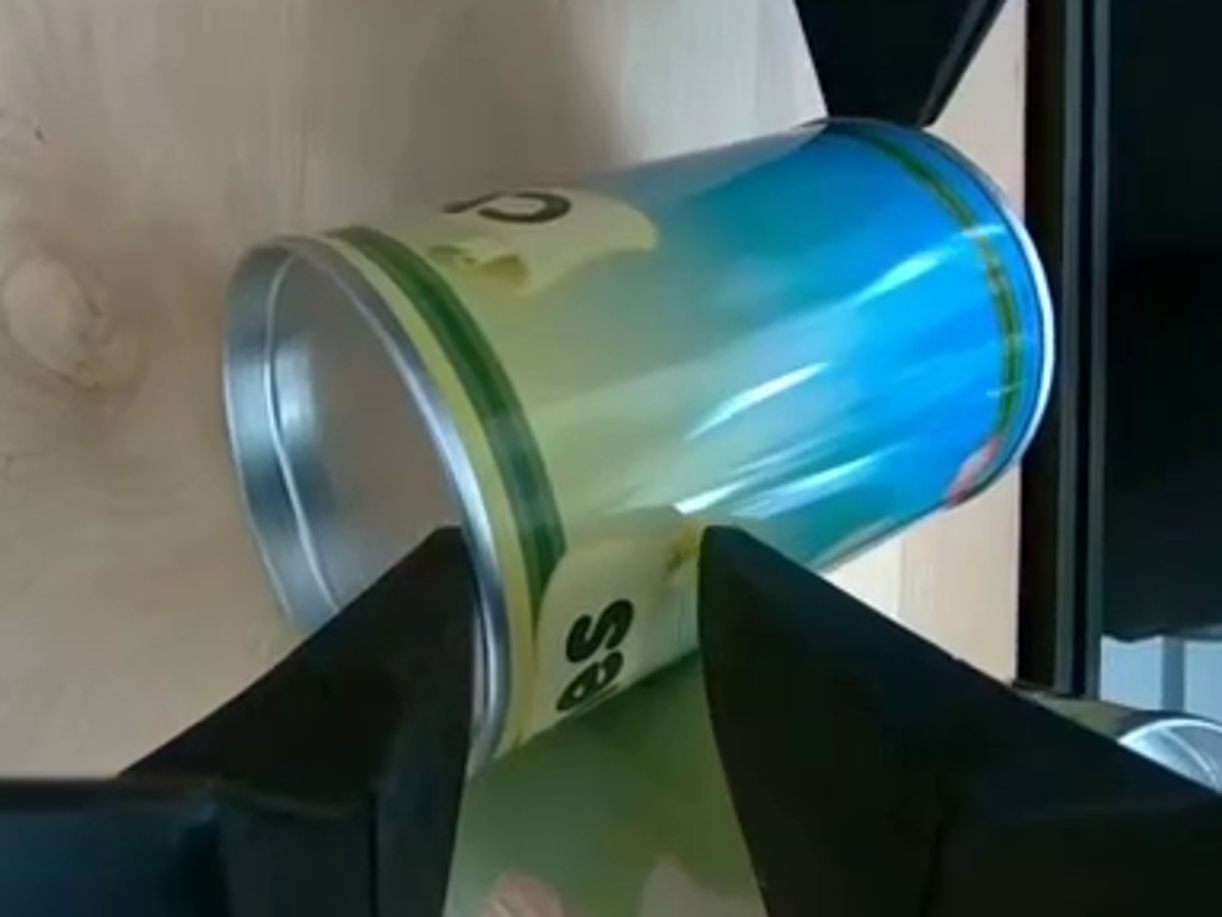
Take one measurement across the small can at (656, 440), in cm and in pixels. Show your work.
True size: about 11.6 cm
Edges: (253, 528), (1052, 354)
Apparent size = sqrt((1052 - 253)^2 + (528 - 354)^2) = 818 px
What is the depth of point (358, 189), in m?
0.162
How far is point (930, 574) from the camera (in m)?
0.237
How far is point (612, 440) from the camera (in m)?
0.105
